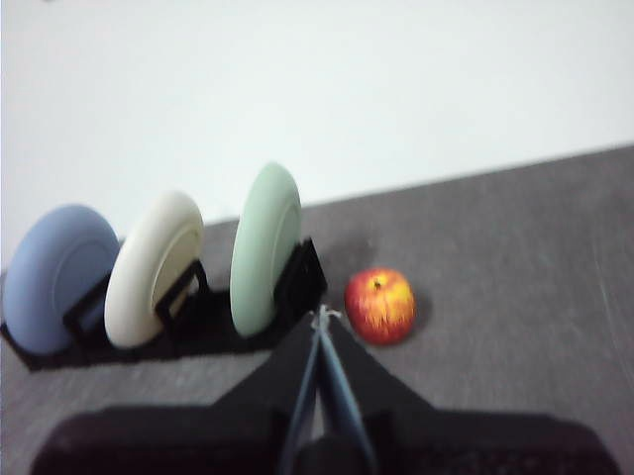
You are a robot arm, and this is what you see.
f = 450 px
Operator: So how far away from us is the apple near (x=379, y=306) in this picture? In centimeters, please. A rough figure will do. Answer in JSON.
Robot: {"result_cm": 43}
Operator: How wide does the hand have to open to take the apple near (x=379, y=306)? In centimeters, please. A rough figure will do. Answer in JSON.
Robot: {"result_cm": 7}
